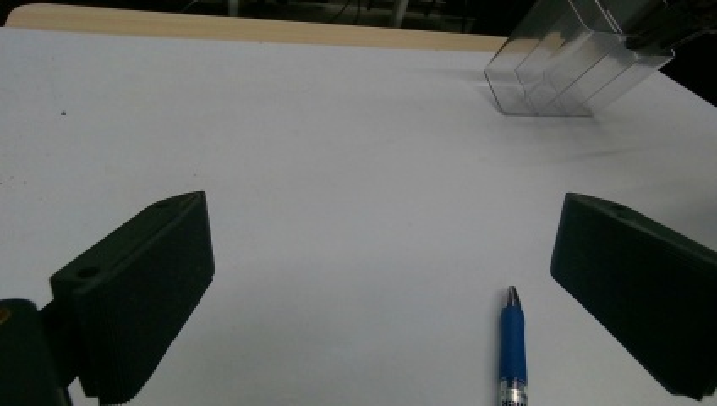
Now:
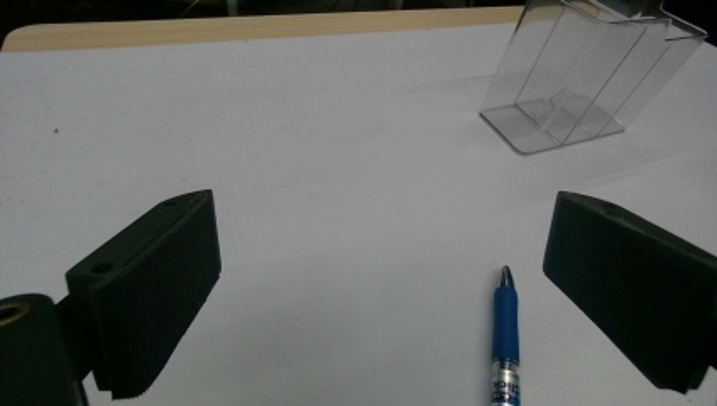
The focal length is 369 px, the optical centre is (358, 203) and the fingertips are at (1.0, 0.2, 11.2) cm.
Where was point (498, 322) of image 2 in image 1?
[505, 341]
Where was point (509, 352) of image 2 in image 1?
[517, 371]
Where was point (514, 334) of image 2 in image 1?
[521, 353]
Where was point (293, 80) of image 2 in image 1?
[306, 86]
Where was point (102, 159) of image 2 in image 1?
[111, 147]
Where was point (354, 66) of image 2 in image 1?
[365, 79]
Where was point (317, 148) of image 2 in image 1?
[327, 154]
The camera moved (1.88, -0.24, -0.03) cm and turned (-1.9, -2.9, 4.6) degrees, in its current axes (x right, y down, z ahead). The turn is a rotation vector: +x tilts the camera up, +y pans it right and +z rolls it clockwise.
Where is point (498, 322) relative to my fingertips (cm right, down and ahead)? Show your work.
Match in image 1: (505, 341)
Lens distortion: small
Without the rotation = (505, 341) rotated by (1.9, 2.9, -4.6) degrees = (536, 317)
Shift in x = 536 - 498 = 38 px
Pixels from centre = 536 - 358 = 178 px
Depth = (focal length * move right - pixels from centre * move ahead) / shift = (369 * 1.88 - 178 * (-0.03)) / 38 = (693.72 - (-5.34)) / 38 = 699.06 / 38 = 18.4 cm
Right of the camera = (x - centre x) * depth / focal length = (498 - 358) * 18.4 / 369 = 7.0 cm
Down from the camera = (y - centre y) * depth / focal length = (322 - 203) * 18.4 / 369 = 5.9 cm
Offset = (right, down, depth) - fingertips = (7.0, 5.9, 18.4) - (1.0, 0.2, 11.2) = (6.0, 5.7, 7.2) cm
If I closed now, would that point be between the fingertips? no
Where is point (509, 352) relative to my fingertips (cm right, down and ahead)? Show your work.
Match in image 1: (517, 371)
Lens distortion: small
Without the rotation = (517, 371) rotated by (1.9, 2.9, -4.6) degrees = (550, 346)
Shift in x = 550 - 509 = 41 px
Pixels from centre = 550 - 358 = 192 px
Depth = (focal length * move right - pixels from centre * move ahead) / shift = (369 * 1.88 - 192 * (-0.03)) / 41 = (693.72 - (-5.76)) / 41 = 699.48 / 41 = 17.1 cm
Right of the camera = (x - centre x) * depth / focal length = (509 - 358) * 17.1 / 369 = 7.0 cm
Down from the camera = (y - centre y) * depth / focal length = (352 - 203) * 17.1 / 369 = 6.9 cm
Offset = (right, down, depth) - fingertips = (7.0, 6.9, 17.1) - (1.0, 0.2, 11.2) = (6.0, 6.7, 5.9) cm
If I closed now, would that point be between the fingertips? no
